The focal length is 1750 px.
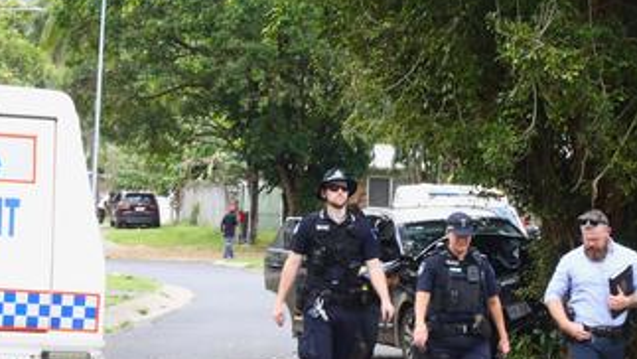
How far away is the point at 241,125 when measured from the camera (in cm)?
5184

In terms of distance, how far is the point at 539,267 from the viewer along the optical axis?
16.0 metres

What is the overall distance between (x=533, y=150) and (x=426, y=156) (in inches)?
39.0

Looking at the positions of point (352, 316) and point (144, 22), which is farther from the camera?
point (144, 22)

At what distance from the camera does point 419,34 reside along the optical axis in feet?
49.3

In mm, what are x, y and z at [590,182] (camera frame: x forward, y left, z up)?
(15150, -2357, -26)

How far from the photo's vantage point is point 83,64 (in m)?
51.1

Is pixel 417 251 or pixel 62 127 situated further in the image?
pixel 417 251

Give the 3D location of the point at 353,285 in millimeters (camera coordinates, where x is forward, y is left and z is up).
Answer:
(11806, -240, -712)

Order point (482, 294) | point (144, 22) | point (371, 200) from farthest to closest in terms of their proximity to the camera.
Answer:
1. point (371, 200)
2. point (144, 22)
3. point (482, 294)

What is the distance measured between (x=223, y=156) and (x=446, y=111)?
5172 centimetres

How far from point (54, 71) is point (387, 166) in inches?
500

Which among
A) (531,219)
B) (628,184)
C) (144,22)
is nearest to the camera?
(628,184)

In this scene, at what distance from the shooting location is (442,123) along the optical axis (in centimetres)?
1530

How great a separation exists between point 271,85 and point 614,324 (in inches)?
1514

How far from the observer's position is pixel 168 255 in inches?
2163

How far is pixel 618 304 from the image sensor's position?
10947mm

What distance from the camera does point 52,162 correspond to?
7738 millimetres

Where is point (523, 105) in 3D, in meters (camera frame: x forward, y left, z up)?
(14.55, -1.71, 0.62)

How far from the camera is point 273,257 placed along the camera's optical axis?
20673mm

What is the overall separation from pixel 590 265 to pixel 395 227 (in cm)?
699

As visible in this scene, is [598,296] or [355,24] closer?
[598,296]

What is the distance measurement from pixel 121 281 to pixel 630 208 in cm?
2162
